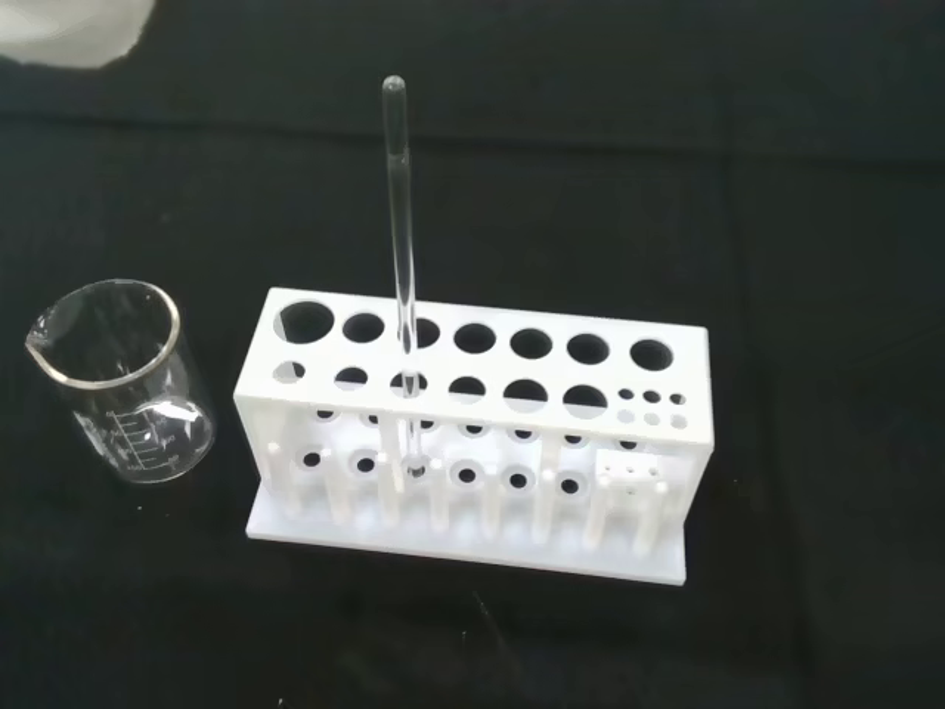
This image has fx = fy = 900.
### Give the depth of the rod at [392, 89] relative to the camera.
34.2 cm

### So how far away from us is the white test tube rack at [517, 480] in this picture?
49.9 cm

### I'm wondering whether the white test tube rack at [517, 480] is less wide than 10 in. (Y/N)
Y

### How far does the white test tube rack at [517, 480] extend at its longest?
22.6 cm

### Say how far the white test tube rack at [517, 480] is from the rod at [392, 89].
23.8 cm

